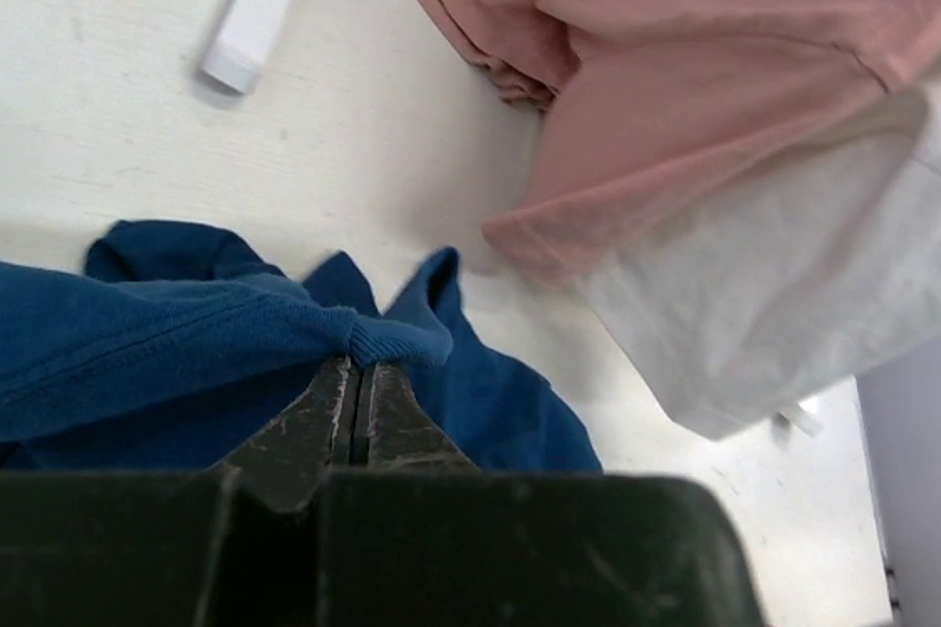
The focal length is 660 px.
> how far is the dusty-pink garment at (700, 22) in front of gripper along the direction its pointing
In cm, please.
22.1
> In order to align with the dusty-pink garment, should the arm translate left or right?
right
